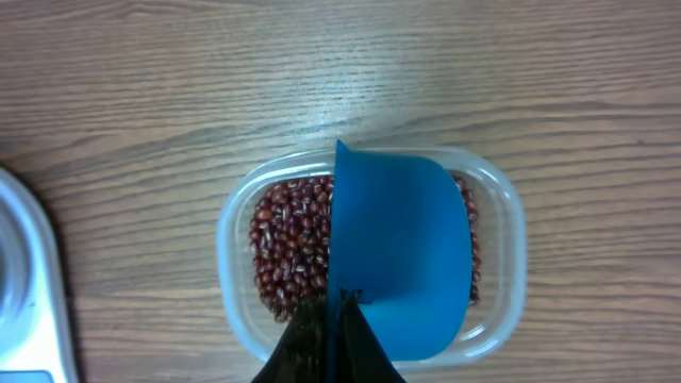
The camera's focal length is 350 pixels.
distance between the surface at [557, 270] and the surface at [601, 288]: 0.04 metres
sensor-to-surface at [365, 86] distance: 0.24 metres
3D dist the surface at [188, 92] to the surface at [181, 63]: 0.02 metres
the surface at [200, 187] observed depth: 0.25 metres
the surface at [663, 169] camera distance: 0.24 metres
the surface at [601, 288] distance from lens: 0.25 metres
measured depth of the surface at [188, 92]: 0.24 metres
